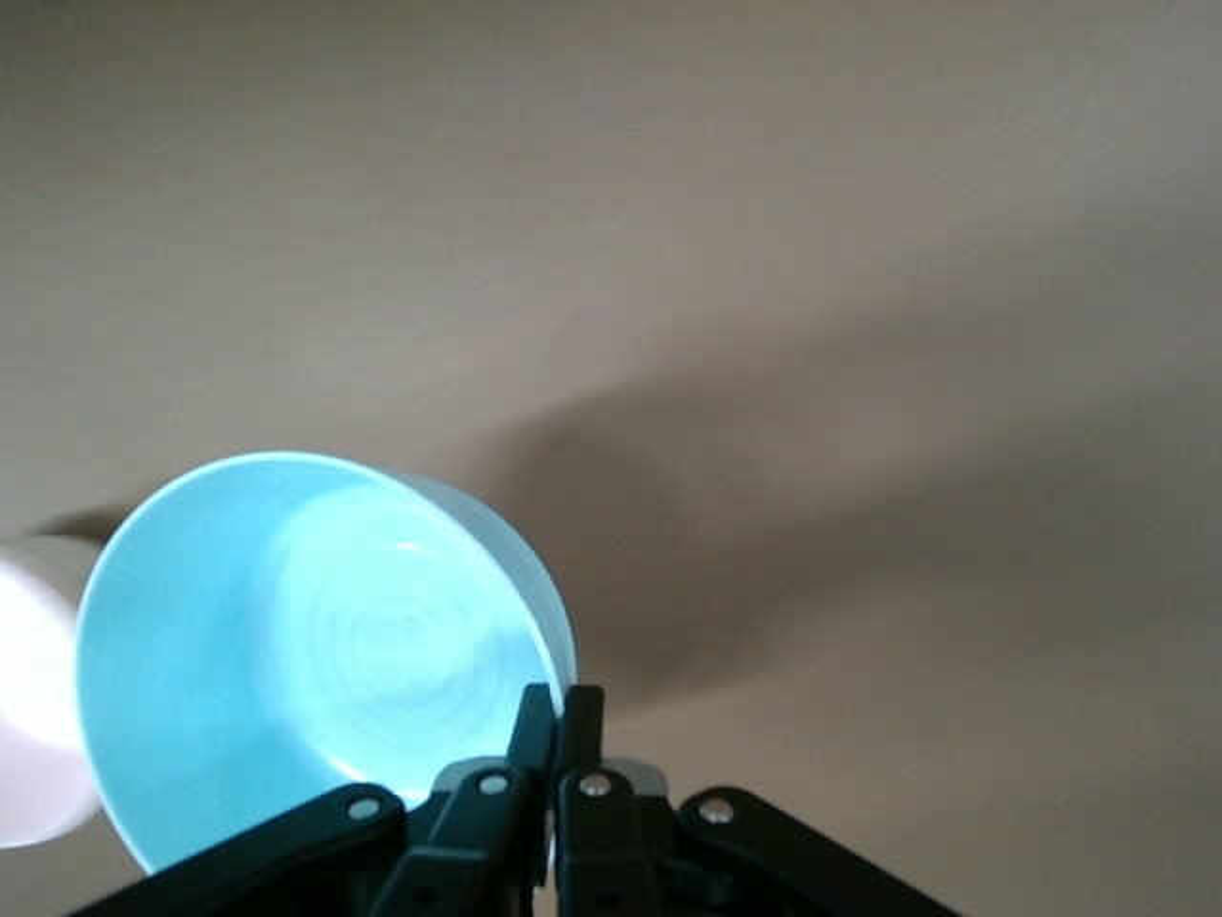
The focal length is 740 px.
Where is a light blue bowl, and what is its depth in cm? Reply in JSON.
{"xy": [304, 650], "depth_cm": 19.2}
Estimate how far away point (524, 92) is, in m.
0.253
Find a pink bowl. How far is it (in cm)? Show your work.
Position in the image: (29, 694)
Edges: (50, 535), (50, 839)
Size in the image = 839 - 535 = 304 px
Real size: about 11.1 cm
Depth = focal length * real size / size in the image = 740 * 11.1 / 304 = 27.0 cm
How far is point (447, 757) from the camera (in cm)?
19.1
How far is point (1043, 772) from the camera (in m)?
0.274
